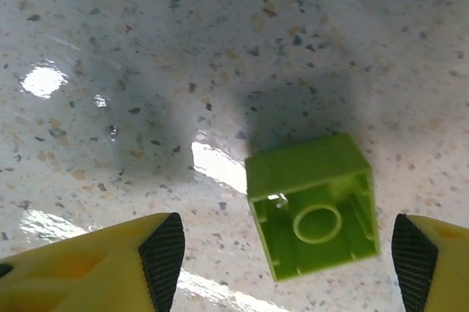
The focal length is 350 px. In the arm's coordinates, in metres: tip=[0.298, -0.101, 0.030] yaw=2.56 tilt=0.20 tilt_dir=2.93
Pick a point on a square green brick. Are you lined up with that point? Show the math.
Square green brick: at (310, 189)
Where the gripper would land: (287, 231)
Offset right in the picture ≈ 0.007 m
Offset up in the picture ≈ 0.012 m
Picture right, in the arm's axes = (cos(yaw), sin(yaw)) = (cos(2.56), sin(2.56)) = (-0.836, 0.549)
Picture up, in the arm's axes = (-sin(yaw), cos(yaw)) = (-0.549, -0.836)
Move = offset right · picture right + offset up · picture up = 0.007 · (-0.836, 0.549) + 0.012 · (-0.549, -0.836) = (-0.012, -0.006) m
Goal = tip + move = (0.298, -0.101) + (-0.012, -0.006) = (0.286, -0.107) m
Distance to move = √((-0.012)² + (-0.006)²) = 0.013 m
Lined up (within 0.02 m)? 0.013 < 0.02, so yes
